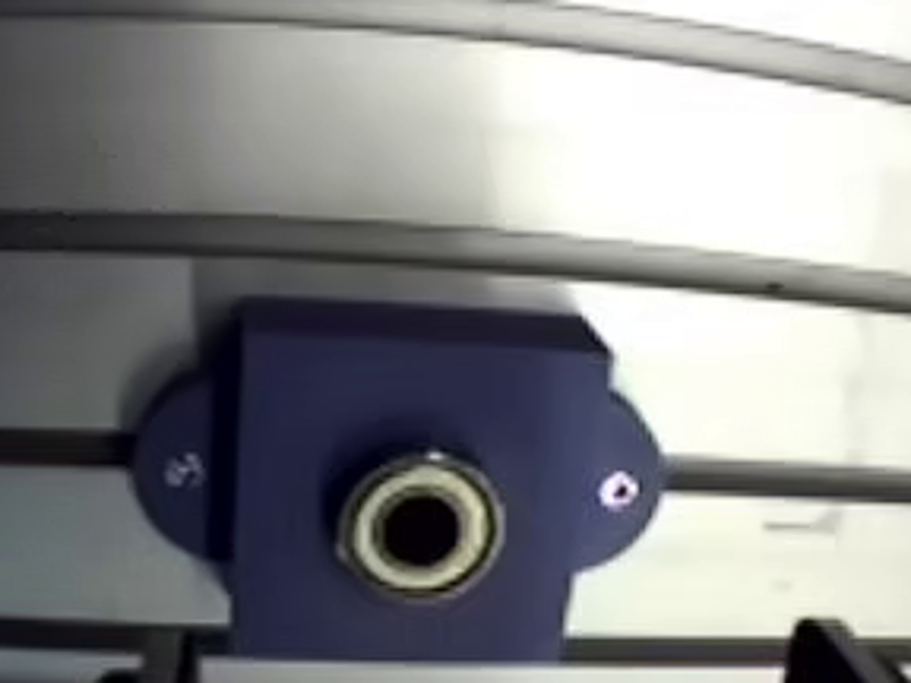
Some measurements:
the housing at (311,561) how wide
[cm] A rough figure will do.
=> 8 centimeters
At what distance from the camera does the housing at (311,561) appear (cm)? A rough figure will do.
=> 25 centimeters
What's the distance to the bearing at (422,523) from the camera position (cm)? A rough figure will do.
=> 25 centimeters
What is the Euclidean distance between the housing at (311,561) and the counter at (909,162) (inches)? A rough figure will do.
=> 6 inches
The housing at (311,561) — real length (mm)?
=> 118 millimeters
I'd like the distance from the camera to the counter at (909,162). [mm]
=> 241 millimeters
